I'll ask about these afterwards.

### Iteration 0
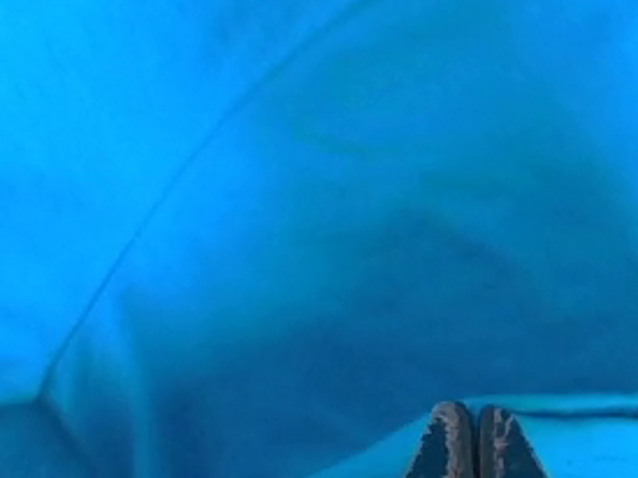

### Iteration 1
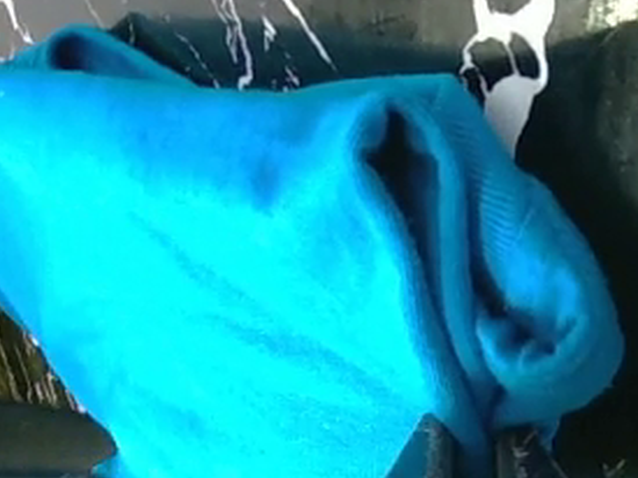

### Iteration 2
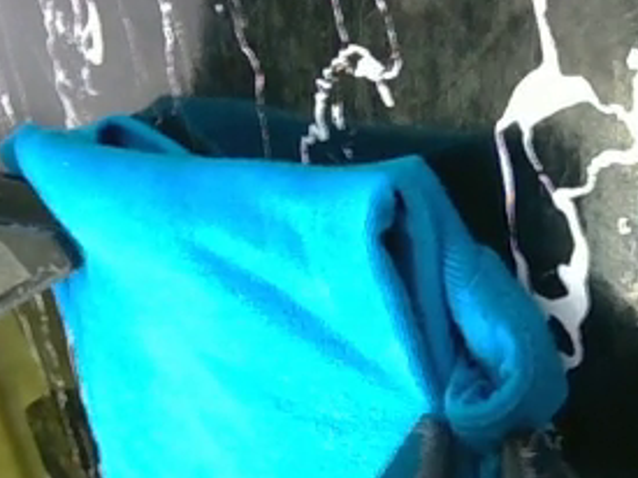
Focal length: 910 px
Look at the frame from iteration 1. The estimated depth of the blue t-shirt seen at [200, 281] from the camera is 0.19 m.
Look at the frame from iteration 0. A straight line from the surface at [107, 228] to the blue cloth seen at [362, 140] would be 0.07 m long.
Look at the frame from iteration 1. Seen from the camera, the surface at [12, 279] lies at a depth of 0.26 m.
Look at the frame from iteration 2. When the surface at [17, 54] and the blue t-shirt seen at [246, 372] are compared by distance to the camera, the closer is the blue t-shirt seen at [246, 372].
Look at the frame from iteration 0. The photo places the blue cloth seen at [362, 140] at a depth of 0.23 m.
